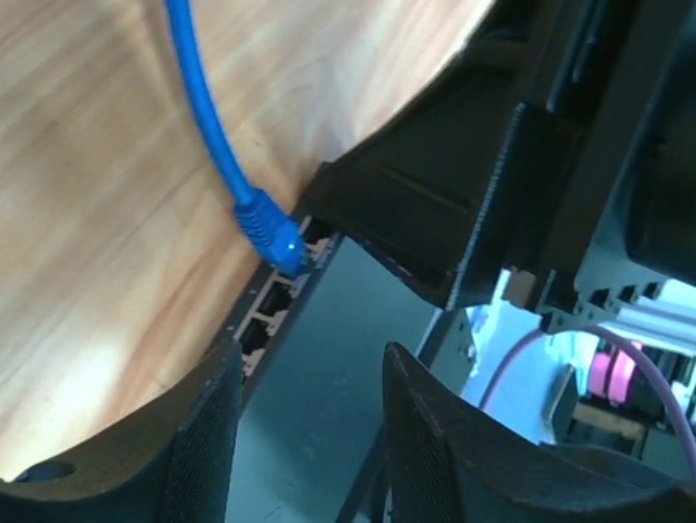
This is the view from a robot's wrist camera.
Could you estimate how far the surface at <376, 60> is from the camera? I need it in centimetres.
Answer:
24.2cm
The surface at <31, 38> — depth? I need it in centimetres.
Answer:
12.5cm
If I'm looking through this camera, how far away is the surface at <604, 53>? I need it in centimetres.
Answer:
13.8cm
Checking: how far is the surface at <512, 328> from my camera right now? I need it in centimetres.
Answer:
48.8cm
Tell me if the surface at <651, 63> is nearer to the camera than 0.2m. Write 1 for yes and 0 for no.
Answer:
1
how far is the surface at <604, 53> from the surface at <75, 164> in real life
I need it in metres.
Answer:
0.124m
